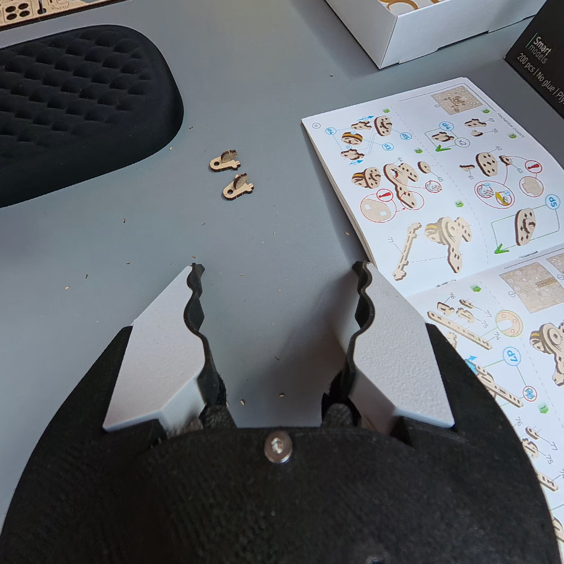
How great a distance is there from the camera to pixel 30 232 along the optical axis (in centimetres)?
15.9

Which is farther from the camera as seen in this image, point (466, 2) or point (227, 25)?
point (227, 25)

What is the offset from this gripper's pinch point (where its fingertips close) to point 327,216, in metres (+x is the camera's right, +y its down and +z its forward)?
(0.033, -0.032, 0.009)

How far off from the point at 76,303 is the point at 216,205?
10.7cm

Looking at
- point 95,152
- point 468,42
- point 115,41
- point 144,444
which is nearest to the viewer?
point 144,444

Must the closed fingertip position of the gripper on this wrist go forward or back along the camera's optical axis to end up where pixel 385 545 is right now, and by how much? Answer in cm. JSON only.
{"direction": "back", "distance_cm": 11.5}

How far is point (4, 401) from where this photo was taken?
131 millimetres

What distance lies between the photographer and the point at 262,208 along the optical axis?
16.4 centimetres

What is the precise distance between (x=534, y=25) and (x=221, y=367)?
0.330m

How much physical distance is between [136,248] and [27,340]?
80mm

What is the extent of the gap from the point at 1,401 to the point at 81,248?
9.5 centimetres

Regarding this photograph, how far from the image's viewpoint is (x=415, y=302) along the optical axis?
142 mm

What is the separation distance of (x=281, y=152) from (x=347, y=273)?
104 mm

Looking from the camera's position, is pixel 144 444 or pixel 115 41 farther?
pixel 115 41

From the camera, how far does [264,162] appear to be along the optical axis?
0.174 metres

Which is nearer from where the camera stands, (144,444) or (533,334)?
(144,444)

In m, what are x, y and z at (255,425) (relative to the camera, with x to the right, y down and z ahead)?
(-0.014, 0.078, 0.128)

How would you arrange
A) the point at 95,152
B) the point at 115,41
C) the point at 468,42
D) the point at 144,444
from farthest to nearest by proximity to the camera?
the point at 468,42, the point at 115,41, the point at 95,152, the point at 144,444

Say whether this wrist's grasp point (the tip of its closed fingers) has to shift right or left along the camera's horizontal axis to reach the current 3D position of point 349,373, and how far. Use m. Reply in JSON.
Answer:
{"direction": "right", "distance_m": 0.022}

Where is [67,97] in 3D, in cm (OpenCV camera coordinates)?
(-15.0, -12.9, 16.6)

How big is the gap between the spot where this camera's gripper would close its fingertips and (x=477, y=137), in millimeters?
168

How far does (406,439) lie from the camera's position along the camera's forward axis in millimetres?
56

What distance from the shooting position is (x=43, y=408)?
0.130 meters

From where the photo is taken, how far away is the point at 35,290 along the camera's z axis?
0.148m

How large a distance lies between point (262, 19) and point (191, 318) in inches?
11.05

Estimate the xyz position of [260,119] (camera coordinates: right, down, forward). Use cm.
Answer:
(-1.7, -12.6, 18.4)

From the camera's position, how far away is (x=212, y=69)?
0.199 metres
